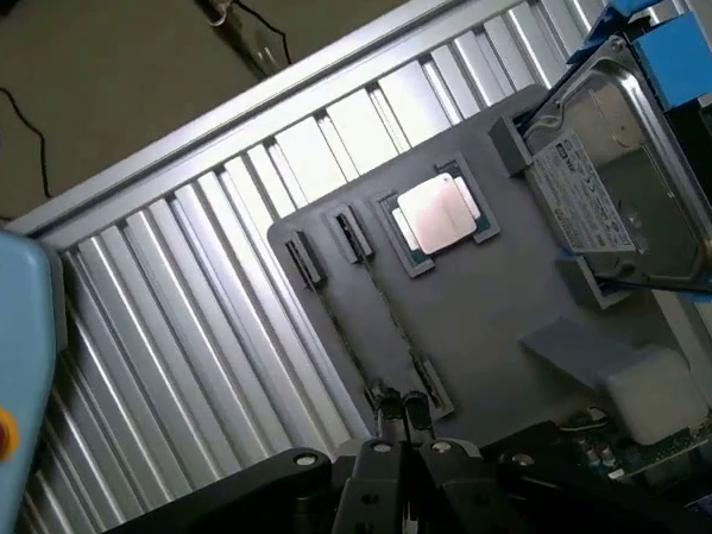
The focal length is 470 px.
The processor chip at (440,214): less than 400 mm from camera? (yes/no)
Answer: yes
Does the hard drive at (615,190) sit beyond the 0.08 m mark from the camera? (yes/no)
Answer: yes
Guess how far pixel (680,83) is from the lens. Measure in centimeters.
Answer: I'd say 14.8 cm.
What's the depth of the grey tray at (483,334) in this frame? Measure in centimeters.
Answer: Roughly 30.3 cm.
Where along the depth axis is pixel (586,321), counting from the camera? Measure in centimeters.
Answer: Depth: 29.7 cm.
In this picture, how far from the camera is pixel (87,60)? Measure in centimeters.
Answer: Depth: 119.0 cm.
